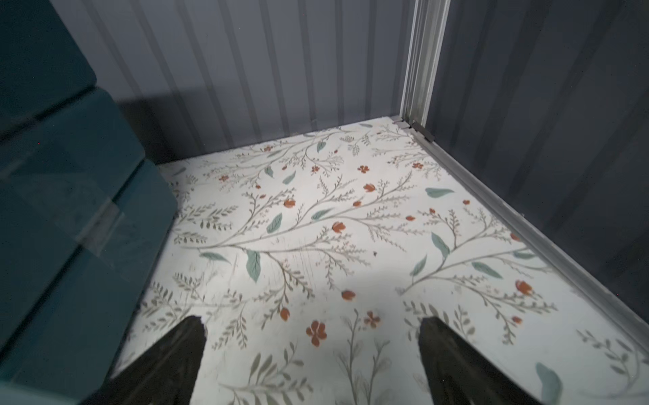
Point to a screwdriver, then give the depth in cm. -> The camera can't see the screwdriver from here.
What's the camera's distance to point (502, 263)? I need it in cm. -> 20.7 cm, roughly.
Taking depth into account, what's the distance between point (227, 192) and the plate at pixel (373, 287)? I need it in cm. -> I can't see the plate here.
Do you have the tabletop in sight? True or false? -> True.
